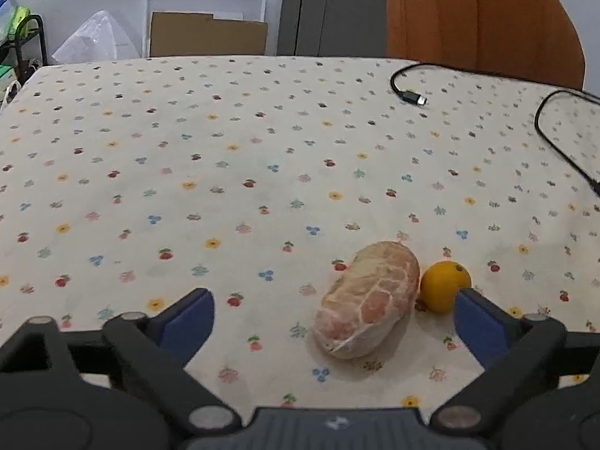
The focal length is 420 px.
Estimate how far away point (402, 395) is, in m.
0.16
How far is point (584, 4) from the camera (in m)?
1.08
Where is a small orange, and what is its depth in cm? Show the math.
Pixel: (446, 277)
Endpoints: (425, 307), (459, 264)
Size in the image = √((459 - 425)² + (307 - 264)²) = 55 px
Actual size ≈ 2.5 cm
Distance from the camera = focal length · actual size / size in the image = 420 · 2.5 / 55 = 19.1 cm
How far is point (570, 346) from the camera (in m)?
0.08
